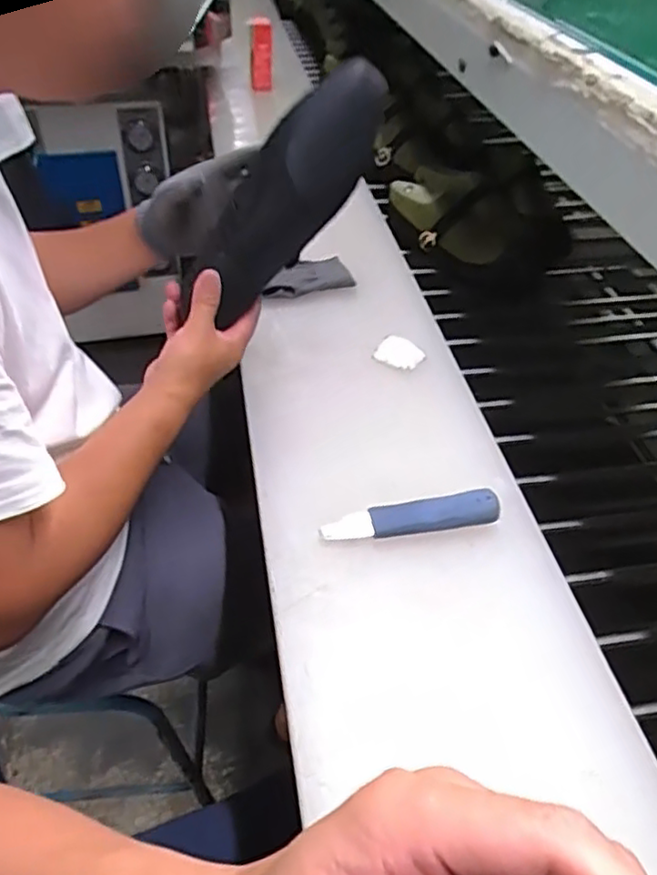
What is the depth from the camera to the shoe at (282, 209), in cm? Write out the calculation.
Edges: (370, 62), (181, 321)
True size across the view ≈ 30.7 cm
Size in pixels = √((370 - 181)² + (321 - 62)²) = 321 px
Focal length ≈ 670 px
Depth = focal length × true size / size in pixels = 670 × 30.7 / 321 = 64.1 cm
